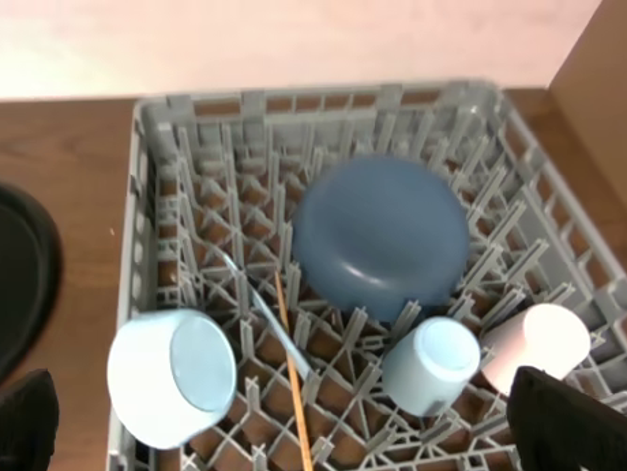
### What is the projected distance from the fingertips to the pink cup along the approach direction?
24.1cm

### Quick one: lateral offset from the jaws to the pink cup?
22.1cm to the right

